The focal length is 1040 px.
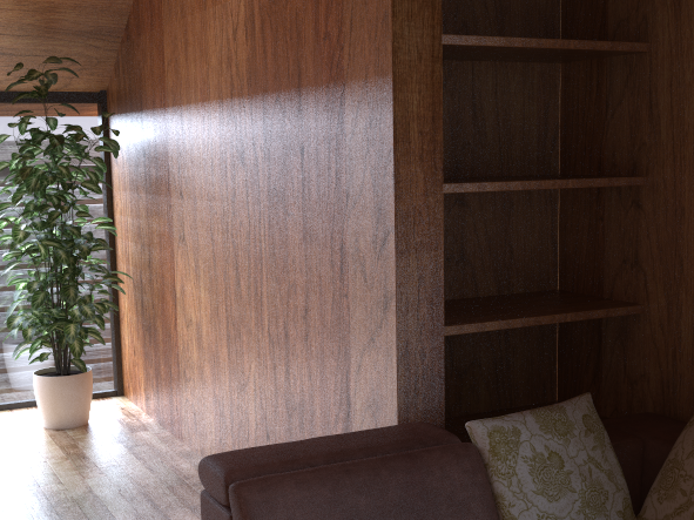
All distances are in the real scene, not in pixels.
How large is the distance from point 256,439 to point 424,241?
132 centimetres

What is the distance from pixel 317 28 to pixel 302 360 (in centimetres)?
101

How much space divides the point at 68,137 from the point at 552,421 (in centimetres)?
300

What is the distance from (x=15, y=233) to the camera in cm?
446

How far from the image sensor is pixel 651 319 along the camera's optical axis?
304cm

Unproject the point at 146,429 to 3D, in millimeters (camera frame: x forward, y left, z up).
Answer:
(4780, 921, -777)

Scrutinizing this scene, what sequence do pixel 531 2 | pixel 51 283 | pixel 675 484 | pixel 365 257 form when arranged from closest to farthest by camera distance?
1. pixel 675 484
2. pixel 365 257
3. pixel 531 2
4. pixel 51 283

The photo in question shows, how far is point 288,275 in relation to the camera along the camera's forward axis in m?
3.33

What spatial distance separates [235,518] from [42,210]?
2691 millimetres

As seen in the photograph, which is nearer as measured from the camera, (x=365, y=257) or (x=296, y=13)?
(x=365, y=257)

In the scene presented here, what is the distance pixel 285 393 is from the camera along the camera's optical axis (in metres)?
3.41

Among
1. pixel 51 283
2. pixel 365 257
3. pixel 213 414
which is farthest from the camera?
pixel 51 283

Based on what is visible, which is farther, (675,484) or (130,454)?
(130,454)

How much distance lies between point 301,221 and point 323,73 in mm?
469

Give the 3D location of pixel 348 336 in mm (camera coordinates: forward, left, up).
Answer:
(2959, -4, -218)

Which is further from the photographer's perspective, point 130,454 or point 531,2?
point 130,454

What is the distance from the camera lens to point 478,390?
131 inches

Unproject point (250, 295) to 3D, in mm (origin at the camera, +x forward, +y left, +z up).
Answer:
(3646, 336, -124)

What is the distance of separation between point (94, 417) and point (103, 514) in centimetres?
143

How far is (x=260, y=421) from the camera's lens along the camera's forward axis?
3.65m

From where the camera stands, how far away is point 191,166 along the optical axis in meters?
4.13

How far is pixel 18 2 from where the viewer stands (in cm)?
455

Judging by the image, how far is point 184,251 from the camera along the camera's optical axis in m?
4.30
